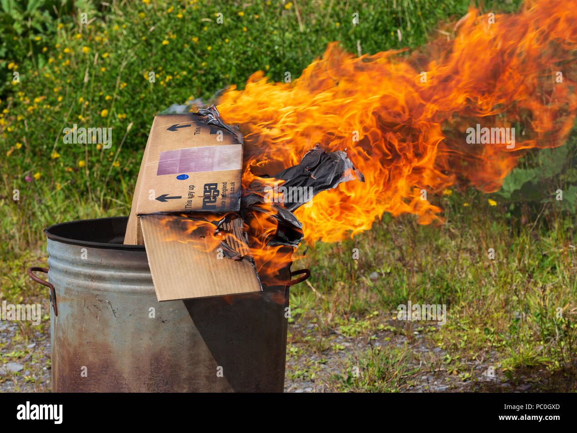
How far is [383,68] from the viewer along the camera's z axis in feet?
10.9

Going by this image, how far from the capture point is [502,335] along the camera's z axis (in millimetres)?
4255

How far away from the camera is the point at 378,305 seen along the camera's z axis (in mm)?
4832

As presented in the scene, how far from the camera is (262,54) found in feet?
20.5

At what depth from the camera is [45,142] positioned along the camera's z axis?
6.35 m

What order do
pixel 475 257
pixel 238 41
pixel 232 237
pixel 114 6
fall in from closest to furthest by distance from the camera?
pixel 232 237, pixel 475 257, pixel 238 41, pixel 114 6

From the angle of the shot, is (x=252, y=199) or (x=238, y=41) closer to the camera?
(x=252, y=199)

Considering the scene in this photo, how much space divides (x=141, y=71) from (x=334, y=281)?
330 cm

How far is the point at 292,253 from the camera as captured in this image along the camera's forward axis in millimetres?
2744

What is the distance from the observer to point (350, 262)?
5168 mm

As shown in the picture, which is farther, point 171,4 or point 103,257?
point 171,4

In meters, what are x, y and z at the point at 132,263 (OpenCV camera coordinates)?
(-0.70, 0.21, 2.51)

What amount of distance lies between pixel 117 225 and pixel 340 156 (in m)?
1.57

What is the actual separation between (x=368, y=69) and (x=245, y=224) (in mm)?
1363

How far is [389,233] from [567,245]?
156 cm

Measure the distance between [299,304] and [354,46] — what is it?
3.38 m

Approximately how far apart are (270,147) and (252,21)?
14.4 ft

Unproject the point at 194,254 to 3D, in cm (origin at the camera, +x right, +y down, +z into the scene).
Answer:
(-42, 17, 246)

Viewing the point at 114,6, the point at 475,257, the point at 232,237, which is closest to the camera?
the point at 232,237

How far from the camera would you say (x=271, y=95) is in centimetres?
317

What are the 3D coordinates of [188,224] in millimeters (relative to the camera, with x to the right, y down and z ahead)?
(-442, 35, 2484)

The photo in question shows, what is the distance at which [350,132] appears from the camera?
308 cm

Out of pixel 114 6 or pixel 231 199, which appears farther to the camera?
pixel 114 6
